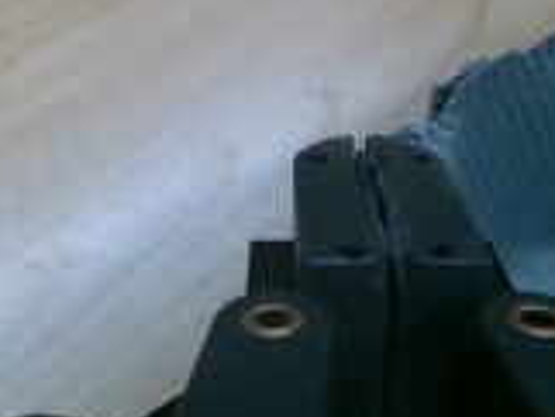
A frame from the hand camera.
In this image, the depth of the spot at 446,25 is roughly 214 millimeters.
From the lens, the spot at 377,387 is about 75 millimeters away.
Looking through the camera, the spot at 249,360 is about 65 millimeters away.
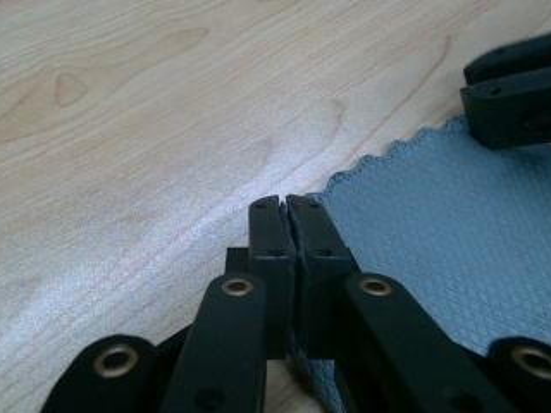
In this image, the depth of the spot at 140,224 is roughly 111 millimeters.
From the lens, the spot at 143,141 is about 123 millimeters away.
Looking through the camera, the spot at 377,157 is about 121 millimeters away.
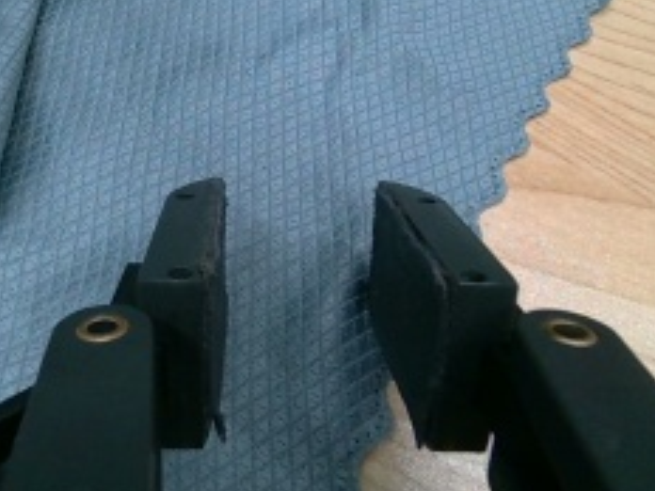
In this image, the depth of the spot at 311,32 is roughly 144 millimeters.
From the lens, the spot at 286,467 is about 99 millimeters away.
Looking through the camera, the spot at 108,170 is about 118 millimeters away.
